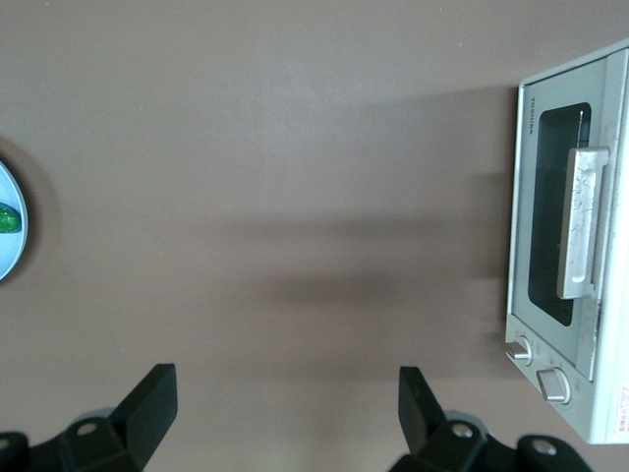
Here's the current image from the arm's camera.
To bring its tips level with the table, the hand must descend 37 cm.
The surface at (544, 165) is 8 cm above the table.
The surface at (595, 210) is 19 cm above the table.
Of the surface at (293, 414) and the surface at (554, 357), the surface at (554, 357) is higher.
